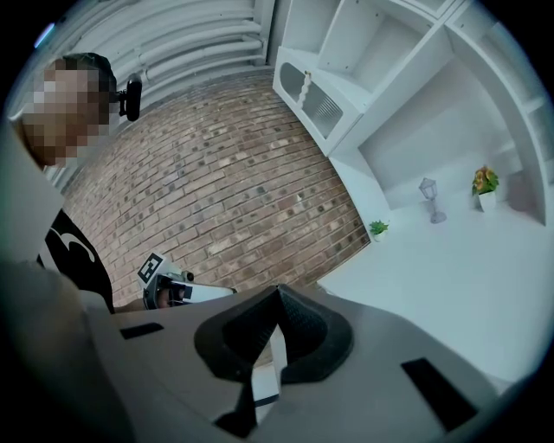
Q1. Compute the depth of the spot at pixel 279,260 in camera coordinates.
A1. Maybe 632 mm.

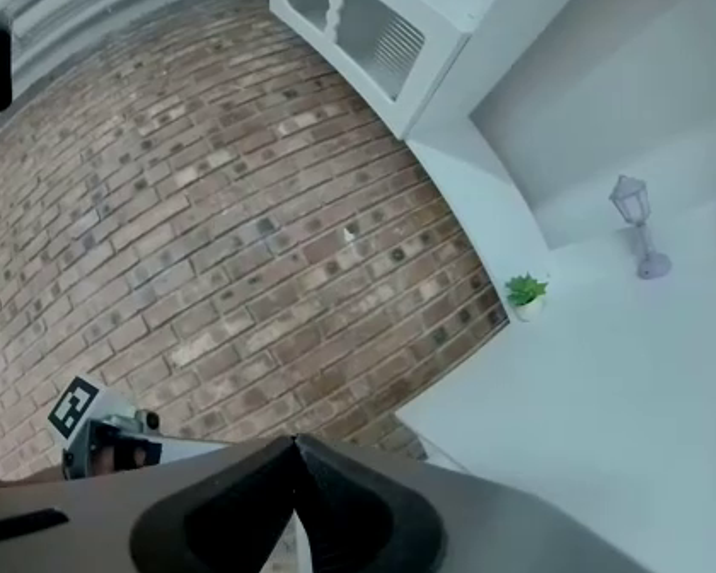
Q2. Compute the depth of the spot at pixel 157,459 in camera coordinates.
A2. Maybe 125 mm.

